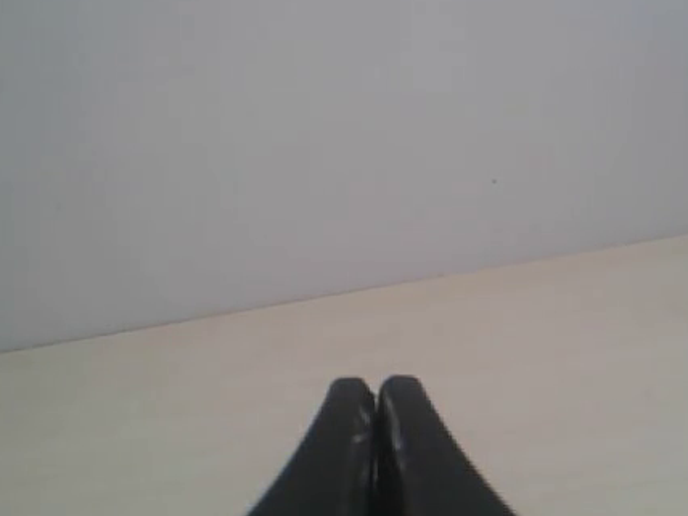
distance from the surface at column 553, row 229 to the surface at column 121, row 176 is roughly 36.1 cm
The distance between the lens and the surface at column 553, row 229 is 66.4 cm.
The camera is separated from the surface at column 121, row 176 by 65.1 cm.
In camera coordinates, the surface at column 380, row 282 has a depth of 69.2 cm.
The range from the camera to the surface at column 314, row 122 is 62.5 cm.
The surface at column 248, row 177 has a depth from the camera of 64.9 cm.
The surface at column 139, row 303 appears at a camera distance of 70.3 cm.
